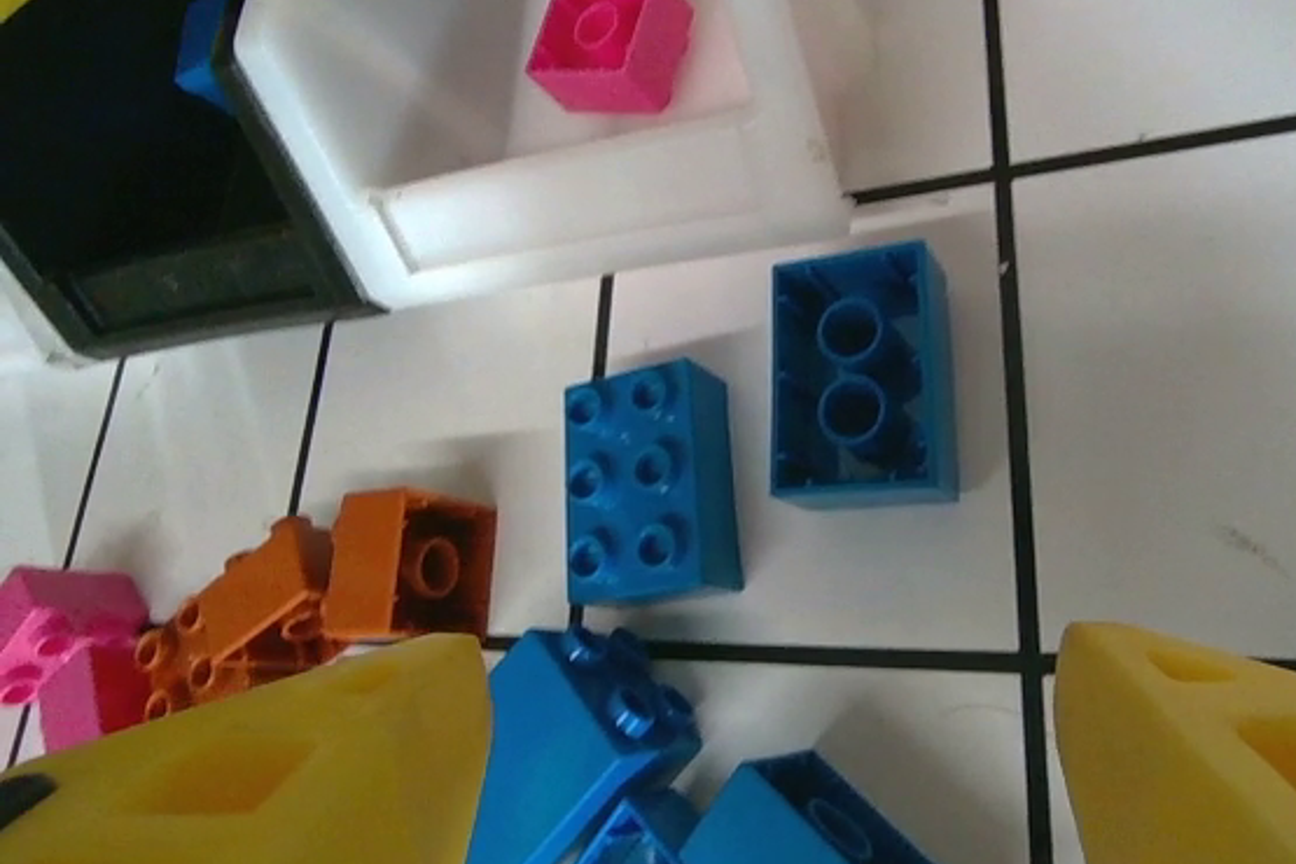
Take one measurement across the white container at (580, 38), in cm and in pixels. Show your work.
Physical size ~ 13.9 cm
Edge pixels: (237, 38), (869, 38)
Apparent size = 869 - 237 = 632 px
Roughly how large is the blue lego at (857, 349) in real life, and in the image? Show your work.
Physical size ~ 4.9 cm
Edge pixels: (852, 252), (866, 506)
Apparent size = sqrt((866 - 852)**2 + (506 - 252)**2) = 254 px
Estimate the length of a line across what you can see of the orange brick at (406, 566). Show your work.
Physical size ~ 3.5 cm
Edge pixels: (334, 559), (490, 575)
Apparent size = sqrt((490 - 334)**2 + (575 - 559)**2) = 157 px
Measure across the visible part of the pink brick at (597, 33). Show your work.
Physical size ~ 3.7 cm
Edge pixels: (545, 18), (682, 57)
Apparent size = sqrt((682 - 545)**2 + (57 - 18)**2) = 142 px
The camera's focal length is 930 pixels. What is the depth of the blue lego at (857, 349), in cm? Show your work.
Distance from the camera = focal length * physical size / apparent size = 930 * 4.9 / 254 = 17.9 cm
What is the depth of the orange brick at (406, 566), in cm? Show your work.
Distance from the camera = focal length * physical size / apparent size = 930 * 3.5 / 157 = 20.7 cm
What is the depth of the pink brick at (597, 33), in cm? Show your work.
Distance from the camera = focal length * physical size / apparent size = 930 * 3.7 / 142 = 24.2 cm
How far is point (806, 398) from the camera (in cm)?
18.2
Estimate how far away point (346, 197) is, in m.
0.209
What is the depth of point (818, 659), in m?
0.183
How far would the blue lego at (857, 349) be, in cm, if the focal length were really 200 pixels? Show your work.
Distance from the camera = focal length * physical size / apparent size = 200 * 4.9 / 254 = 3.9 cm
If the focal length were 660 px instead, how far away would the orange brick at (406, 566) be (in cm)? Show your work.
Distance from the camera = focal length * physical size / apparent size = 660 * 3.5 / 157 = 14.7 cm
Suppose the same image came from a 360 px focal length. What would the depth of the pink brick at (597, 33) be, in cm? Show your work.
Distance from the camera = focal length * physical size / apparent size = 360 * 3.7 / 142 = 9.4 cm
